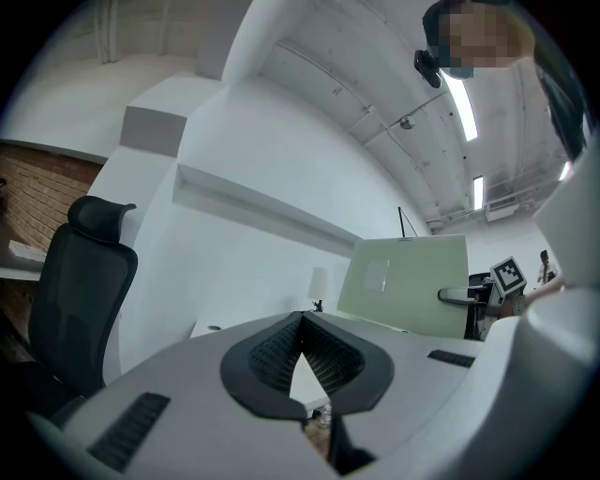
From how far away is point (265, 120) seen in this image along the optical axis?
955 mm

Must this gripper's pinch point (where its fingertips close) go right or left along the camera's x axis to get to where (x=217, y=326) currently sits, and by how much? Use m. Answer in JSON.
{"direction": "left", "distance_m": 0.434}

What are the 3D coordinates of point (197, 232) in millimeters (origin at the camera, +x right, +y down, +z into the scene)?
(-579, -41, 684)

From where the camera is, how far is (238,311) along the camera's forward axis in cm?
70.9

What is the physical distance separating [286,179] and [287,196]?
13.7 centimetres

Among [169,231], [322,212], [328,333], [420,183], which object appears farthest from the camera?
[420,183]

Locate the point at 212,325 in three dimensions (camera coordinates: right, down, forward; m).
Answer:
(-0.451, 0.438, 0.580)

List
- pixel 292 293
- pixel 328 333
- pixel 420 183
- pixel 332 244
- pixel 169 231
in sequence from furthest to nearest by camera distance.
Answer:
pixel 420 183
pixel 332 244
pixel 292 293
pixel 169 231
pixel 328 333

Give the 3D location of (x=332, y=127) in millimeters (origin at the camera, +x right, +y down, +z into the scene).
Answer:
(404, -1470, 1559)

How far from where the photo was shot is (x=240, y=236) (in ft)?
2.676

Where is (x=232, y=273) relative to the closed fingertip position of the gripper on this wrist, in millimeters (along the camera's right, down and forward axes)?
(-397, 139, 636)

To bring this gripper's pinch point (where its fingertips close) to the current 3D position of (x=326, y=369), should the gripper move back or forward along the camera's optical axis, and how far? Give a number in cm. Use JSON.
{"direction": "back", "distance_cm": 3.7}

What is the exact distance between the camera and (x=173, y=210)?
62.6cm

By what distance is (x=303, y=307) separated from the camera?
3.066 ft

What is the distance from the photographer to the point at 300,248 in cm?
103.4

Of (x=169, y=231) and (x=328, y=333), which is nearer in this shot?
(x=328, y=333)

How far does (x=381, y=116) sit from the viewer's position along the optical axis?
143.1 centimetres

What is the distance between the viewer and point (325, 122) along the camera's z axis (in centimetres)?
151.2

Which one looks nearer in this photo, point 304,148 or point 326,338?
point 326,338

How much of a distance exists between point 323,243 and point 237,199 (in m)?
0.741

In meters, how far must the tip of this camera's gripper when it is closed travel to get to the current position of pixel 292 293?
0.871

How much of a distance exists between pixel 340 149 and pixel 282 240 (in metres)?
1.350

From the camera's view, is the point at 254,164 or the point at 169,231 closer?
the point at 169,231

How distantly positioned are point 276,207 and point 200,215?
18.49 inches

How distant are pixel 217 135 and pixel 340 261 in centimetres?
134.2

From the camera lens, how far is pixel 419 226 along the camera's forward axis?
2.948m

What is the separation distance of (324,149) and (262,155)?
75.7 centimetres
